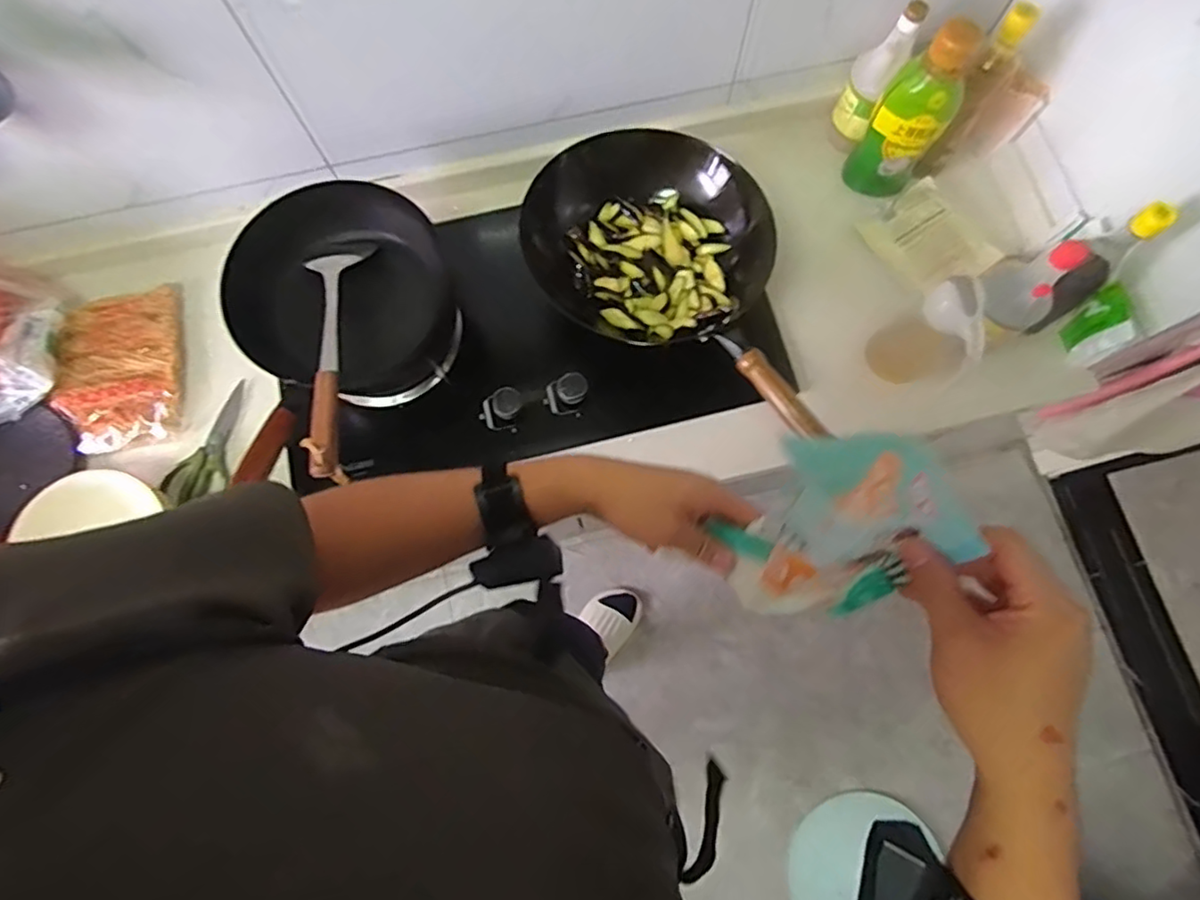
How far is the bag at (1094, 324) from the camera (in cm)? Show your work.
Edge pixels: (1063, 345), (1132, 305)
True size ≈ 11.1 cm
Size in the image = √((1132 - 1063)² + (345 - 305)²) = 80 px
Focal length ≈ 610 px
Distance = focal length × true size / size in the image = 610 × 11.1 / 80 = 84.6 cm
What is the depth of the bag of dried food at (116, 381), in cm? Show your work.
Edge pixels: (116, 296), (116, 452)
True size ≈ 23.7 cm
Size in the image = 452 - 296 = 156 px
Distance = focal length × true size / size in the image = 610 × 23.7 / 156 = 92.7 cm
